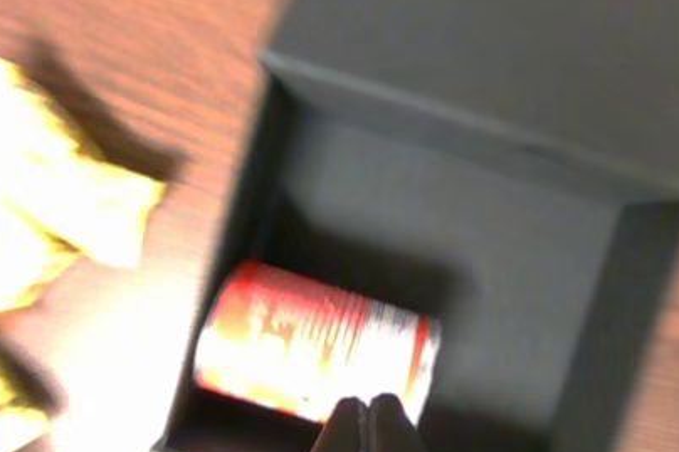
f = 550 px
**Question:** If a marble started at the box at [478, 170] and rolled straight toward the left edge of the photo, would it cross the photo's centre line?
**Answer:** yes

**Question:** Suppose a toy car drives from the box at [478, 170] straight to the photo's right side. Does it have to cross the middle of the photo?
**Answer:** no

